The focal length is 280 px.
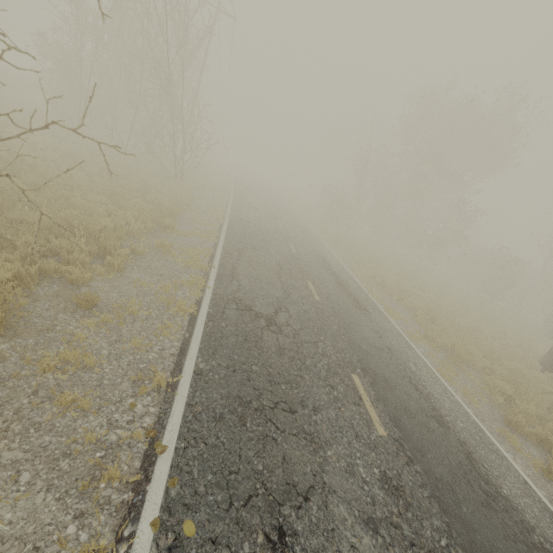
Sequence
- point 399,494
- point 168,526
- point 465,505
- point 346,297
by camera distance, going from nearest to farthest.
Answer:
point 168,526
point 399,494
point 465,505
point 346,297

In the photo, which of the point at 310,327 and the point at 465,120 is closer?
the point at 310,327

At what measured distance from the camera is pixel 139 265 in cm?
743

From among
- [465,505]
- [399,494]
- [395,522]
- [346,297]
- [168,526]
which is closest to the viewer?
[168,526]

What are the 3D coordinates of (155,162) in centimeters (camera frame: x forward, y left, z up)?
(2075, 905, 859)

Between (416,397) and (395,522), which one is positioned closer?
(395,522)

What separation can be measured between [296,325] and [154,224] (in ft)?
20.3

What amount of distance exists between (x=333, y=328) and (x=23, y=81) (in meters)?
34.1

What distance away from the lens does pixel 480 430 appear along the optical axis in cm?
665

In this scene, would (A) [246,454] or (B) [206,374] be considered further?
(B) [206,374]

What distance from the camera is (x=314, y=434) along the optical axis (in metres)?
4.46

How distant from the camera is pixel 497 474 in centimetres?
542

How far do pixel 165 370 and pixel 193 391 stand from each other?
69 centimetres

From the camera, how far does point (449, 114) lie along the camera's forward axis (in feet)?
91.2

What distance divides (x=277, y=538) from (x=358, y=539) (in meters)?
1.04

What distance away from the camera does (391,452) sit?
474 cm

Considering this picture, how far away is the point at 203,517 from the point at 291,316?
5.10 meters

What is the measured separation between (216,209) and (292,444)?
47.5ft

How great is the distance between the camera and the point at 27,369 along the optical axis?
382 centimetres
